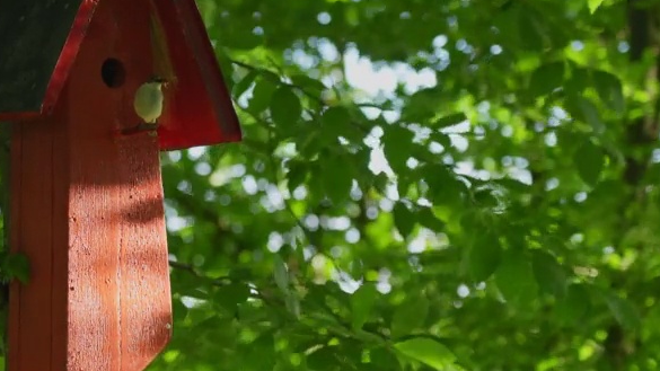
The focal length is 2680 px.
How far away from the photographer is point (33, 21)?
161 inches

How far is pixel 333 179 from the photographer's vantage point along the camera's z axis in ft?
19.2

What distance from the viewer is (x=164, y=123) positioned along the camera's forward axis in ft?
15.3

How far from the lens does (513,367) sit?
35.7 feet

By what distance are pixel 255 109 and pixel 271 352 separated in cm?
99

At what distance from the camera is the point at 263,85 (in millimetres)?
5942

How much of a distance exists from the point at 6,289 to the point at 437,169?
5.89 feet

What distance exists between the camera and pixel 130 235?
4.28m

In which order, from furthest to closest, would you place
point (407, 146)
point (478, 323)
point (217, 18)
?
point (217, 18) → point (478, 323) → point (407, 146)

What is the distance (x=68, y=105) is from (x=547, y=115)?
7330mm

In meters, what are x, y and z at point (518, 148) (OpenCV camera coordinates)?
(0.76, -0.15, 10.85)

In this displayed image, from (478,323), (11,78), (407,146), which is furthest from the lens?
(478,323)

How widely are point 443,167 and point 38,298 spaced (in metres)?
1.94

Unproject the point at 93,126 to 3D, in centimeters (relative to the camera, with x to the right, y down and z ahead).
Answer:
(-37, -9, 420)

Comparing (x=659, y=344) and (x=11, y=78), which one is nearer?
(x=11, y=78)

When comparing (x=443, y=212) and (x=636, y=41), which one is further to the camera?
(x=636, y=41)

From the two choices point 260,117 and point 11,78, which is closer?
point 11,78

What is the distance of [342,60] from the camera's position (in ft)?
43.2

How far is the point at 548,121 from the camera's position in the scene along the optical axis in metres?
11.8

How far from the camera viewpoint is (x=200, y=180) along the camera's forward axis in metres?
12.0

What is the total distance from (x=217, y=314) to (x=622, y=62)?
5283 millimetres

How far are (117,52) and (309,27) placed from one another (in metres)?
7.81

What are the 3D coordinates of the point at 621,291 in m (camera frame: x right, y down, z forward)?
(1.06, 0.39, 9.81)
